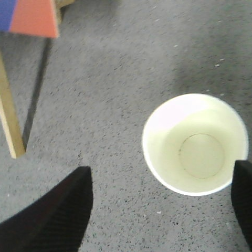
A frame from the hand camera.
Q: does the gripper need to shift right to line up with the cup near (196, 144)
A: yes
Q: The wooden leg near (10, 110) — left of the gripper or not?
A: yes
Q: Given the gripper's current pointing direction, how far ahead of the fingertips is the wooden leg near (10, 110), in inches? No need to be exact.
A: 9 inches
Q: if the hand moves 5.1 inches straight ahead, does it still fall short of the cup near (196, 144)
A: yes
